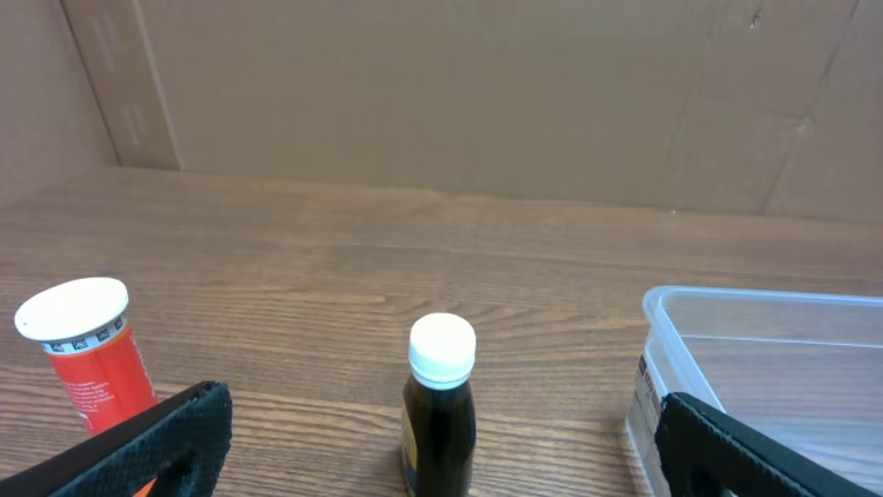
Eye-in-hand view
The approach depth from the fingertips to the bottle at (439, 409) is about 2.9 in.
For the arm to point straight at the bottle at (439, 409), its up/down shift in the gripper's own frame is 3.0 in down.
